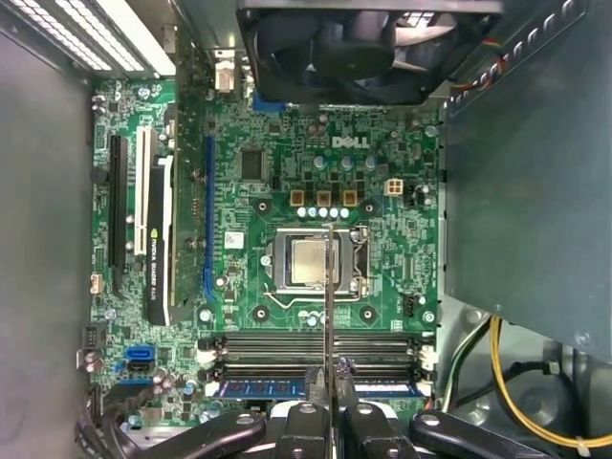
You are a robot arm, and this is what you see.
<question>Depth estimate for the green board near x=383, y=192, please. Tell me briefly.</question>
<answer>268 mm, roughly.</answer>
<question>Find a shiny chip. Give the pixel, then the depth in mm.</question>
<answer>x=308, y=260, 263 mm</answer>
